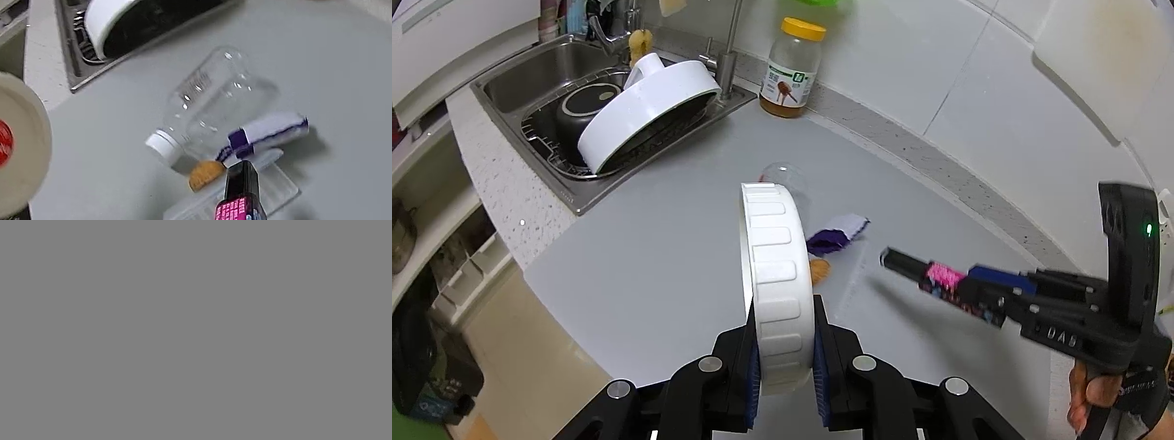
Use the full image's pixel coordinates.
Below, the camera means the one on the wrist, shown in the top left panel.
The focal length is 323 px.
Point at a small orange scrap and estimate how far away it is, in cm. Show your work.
Position in the image: (205, 175)
Endpoints: (188, 183), (220, 162)
Size in pixels = √((220 − 188)² + (183 − 162)²) = 38 px
Physical size ≈ 3.3 cm
Distance from the camera = focal length × physical size / size in pixels = 323 × 3.3 / 38 = 28.0 cm
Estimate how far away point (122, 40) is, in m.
0.46
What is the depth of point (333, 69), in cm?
34.0
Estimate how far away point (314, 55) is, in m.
0.36
